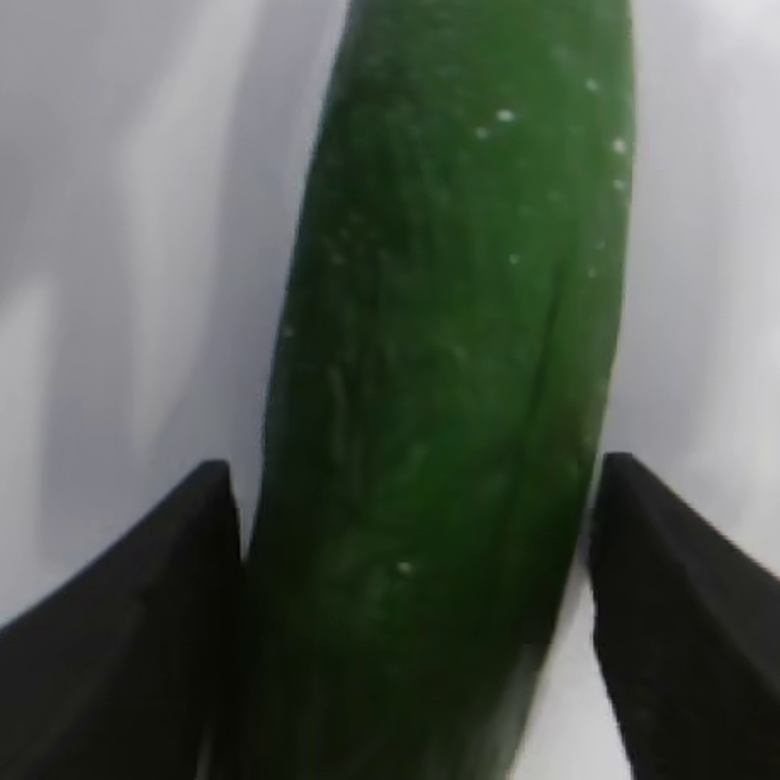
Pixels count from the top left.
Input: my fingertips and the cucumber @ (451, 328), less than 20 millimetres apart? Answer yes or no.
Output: No
